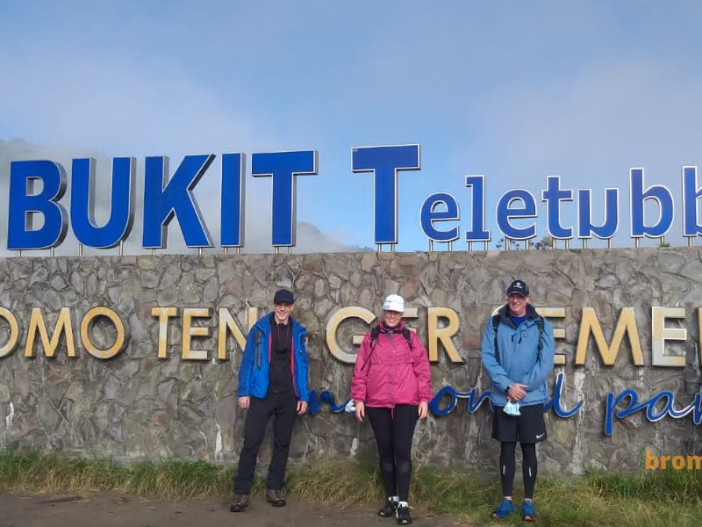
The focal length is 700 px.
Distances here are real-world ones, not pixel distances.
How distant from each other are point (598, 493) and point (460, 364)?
1.51 meters

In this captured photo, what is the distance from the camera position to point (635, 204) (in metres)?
6.05

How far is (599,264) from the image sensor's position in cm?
592

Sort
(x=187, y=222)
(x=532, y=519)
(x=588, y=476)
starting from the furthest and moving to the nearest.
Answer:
(x=187, y=222) → (x=588, y=476) → (x=532, y=519)

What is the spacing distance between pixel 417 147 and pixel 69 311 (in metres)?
3.79

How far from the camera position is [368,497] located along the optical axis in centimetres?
543

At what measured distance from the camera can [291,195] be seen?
6974 millimetres

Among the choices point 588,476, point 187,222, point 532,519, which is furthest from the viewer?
point 187,222

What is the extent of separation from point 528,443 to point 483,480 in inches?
45.3

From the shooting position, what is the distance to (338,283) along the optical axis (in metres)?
6.43

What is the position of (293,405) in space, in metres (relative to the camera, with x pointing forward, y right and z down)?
(5.59, -0.45, 1.13)

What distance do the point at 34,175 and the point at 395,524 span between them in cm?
535

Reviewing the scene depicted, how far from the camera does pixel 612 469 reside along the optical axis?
18.5ft

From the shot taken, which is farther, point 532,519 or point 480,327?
point 480,327

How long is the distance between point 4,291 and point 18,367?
2.66ft

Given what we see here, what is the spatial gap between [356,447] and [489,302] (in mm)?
1733

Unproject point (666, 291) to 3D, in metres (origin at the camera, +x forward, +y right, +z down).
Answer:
(5.74, 2.67, 0.23)

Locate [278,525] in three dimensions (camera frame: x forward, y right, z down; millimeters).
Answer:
(4990, -511, 1863)

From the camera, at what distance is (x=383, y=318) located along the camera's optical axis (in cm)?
626

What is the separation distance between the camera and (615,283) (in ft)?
19.2

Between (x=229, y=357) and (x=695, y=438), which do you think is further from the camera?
(x=229, y=357)

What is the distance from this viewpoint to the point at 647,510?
4788 millimetres
